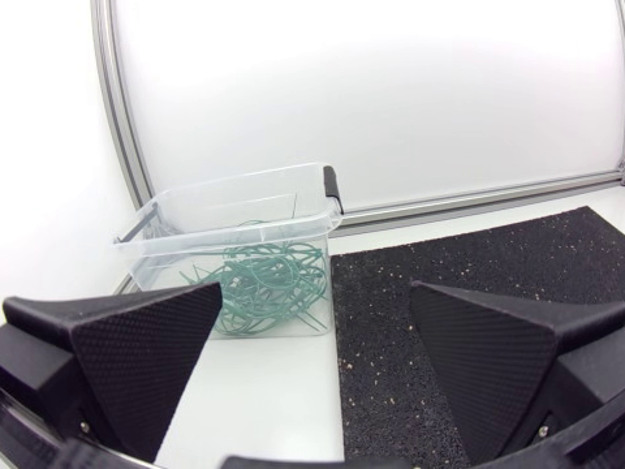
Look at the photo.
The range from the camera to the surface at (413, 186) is 57.4 centimetres.
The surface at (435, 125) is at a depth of 51.1 centimetres.
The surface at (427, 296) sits 9.4 centimetres from the camera.
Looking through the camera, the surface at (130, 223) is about 35.5 centimetres away.
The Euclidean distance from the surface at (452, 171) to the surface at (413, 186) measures 9.3 centimetres.
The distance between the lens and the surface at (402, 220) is 56.3 centimetres.
